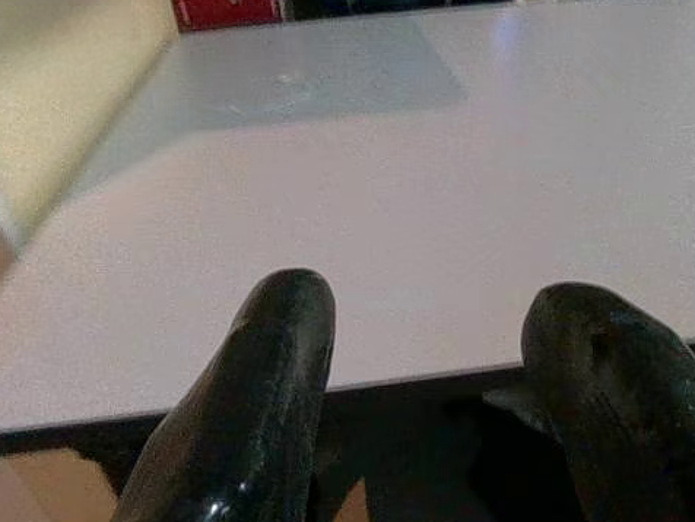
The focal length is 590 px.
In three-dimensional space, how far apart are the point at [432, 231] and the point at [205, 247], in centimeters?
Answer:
11.9
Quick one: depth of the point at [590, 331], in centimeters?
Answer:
7.7
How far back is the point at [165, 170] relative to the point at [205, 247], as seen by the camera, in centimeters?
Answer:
8.7
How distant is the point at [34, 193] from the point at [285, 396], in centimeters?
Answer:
37.5
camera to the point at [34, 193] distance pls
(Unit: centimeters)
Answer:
38.5
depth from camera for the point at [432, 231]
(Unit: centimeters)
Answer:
30.6
